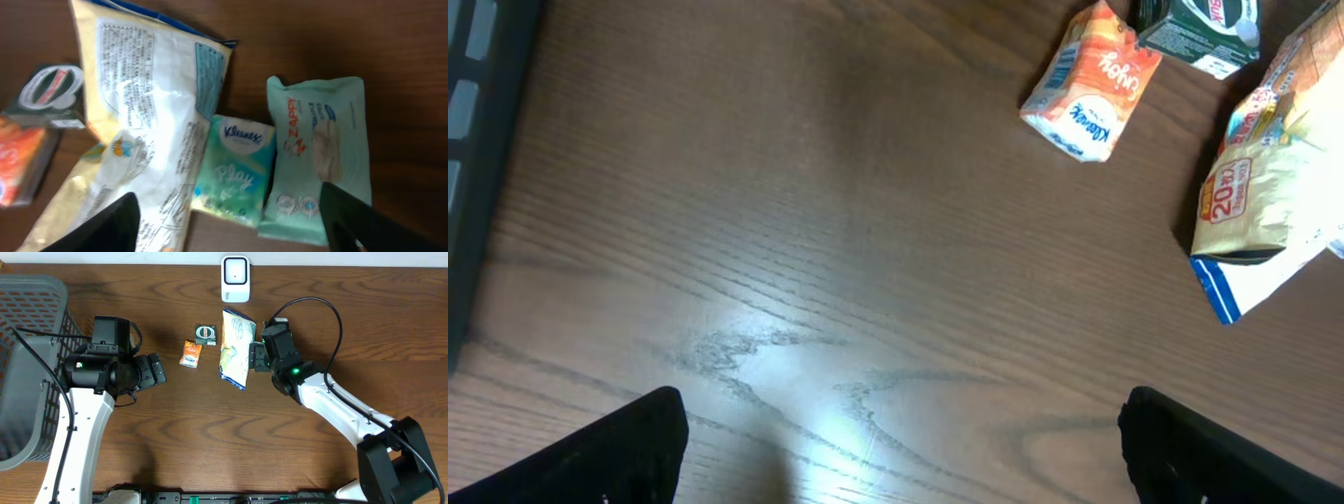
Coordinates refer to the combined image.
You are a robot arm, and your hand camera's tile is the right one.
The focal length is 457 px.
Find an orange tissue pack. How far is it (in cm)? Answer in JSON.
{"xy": [1091, 91], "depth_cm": 24.3}
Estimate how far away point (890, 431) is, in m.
0.300
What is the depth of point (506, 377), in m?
0.266
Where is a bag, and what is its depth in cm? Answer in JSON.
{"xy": [1275, 167], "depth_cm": 24.1}
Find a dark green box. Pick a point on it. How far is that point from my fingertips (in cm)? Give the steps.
Where the fingertips would meet: at (894, 414), depth ≈ 9.5 cm
Dark green box: at (1205, 29), depth ≈ 23.7 cm
Forward = object depth - fingertip depth = 23.7 - 9.5 = 14.2 cm
Right of the fingertips ≈ 16.3 cm
Down from the fingertips ≈ -15.2 cm
Distance = √(forward² + right² + down²) = √(14.2² + 16.3² + (-15.2)²) = 26.4 cm
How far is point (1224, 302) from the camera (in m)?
0.301
